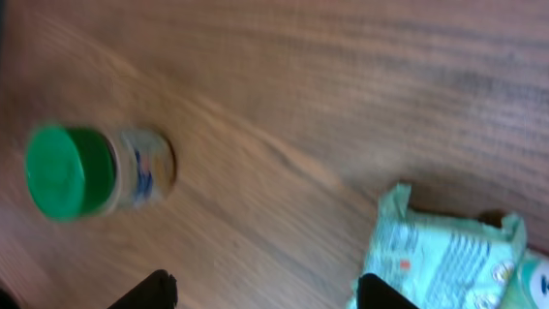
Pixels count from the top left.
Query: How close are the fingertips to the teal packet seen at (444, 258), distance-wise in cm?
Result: About 10.8 cm.
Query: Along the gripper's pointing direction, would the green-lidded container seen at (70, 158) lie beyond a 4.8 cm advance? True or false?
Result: True.
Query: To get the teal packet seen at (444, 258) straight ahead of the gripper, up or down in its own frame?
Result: Down.
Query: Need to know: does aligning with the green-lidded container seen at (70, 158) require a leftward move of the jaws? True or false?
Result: True.
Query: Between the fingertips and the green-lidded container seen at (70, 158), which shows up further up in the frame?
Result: The green-lidded container seen at (70, 158).
